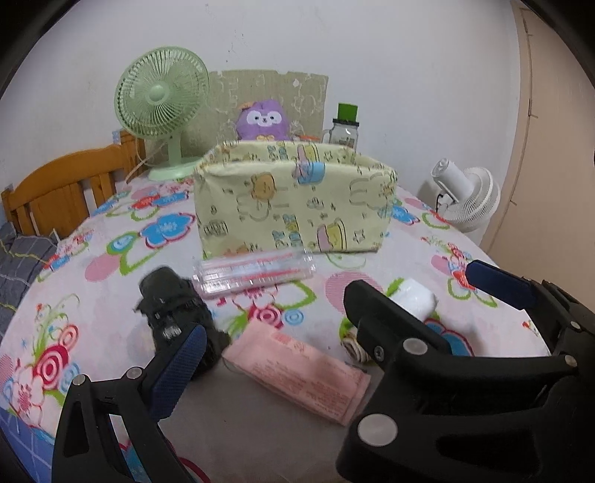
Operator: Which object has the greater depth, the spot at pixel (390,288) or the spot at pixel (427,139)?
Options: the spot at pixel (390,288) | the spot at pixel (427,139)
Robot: the spot at pixel (427,139)
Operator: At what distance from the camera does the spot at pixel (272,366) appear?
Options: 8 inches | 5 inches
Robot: 5 inches
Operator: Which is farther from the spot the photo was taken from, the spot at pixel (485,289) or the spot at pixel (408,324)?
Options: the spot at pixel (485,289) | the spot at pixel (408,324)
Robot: the spot at pixel (485,289)
